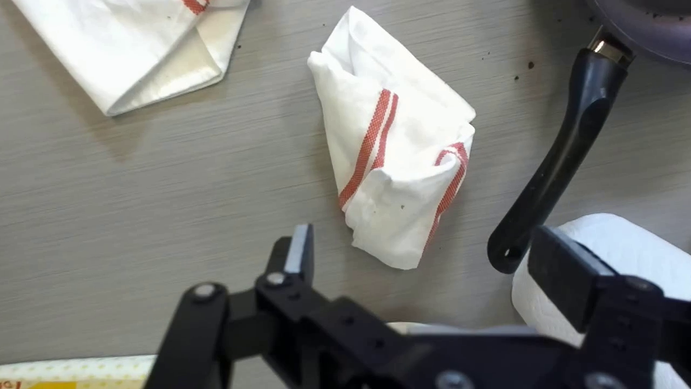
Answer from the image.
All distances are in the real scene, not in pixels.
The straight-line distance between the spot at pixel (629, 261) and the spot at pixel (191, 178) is 0.389 metres.
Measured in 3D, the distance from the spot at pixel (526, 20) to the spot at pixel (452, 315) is 0.300 metres.
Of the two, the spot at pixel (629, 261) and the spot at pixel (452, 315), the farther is the spot at pixel (452, 315).
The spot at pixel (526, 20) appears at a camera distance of 0.332 metres.
